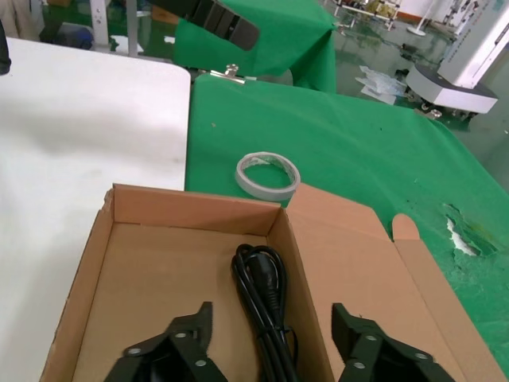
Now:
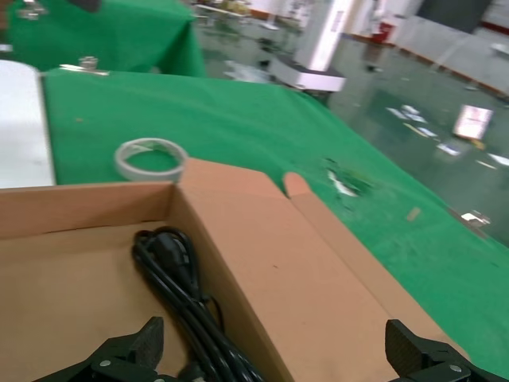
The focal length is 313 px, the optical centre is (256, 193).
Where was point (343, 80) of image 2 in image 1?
[493, 101]
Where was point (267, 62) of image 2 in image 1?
[405, 72]
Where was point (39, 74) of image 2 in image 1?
[191, 79]
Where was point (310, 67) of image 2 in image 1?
[456, 82]
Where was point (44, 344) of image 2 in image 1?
[153, 323]
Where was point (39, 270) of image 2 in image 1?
[160, 258]
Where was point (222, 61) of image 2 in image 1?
[356, 65]
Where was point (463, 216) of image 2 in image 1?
out of view
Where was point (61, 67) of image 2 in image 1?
[209, 72]
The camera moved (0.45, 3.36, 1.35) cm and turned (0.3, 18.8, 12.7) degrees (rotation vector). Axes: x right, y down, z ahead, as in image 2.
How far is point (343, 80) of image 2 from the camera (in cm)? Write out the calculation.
In image 1: (493, 101)
Lens distortion: small
Without the rotation = (493, 101) rotated by (-0.3, -18.8, -12.7) degrees = (340, 85)
Disparity in y = 85 - 80 = 5 px, too small to triangulate
Estimated depth: about 320.8 cm
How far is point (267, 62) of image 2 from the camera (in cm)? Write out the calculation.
In image 1: (405, 72)
Lens distortion: small
Without the rotation = (405, 72) rotated by (-0.3, -18.8, -12.7) degrees = (266, 67)
Disparity in y = 67 - 62 = 5 px, too small to triangulate
Estimated depth: about 389.3 cm
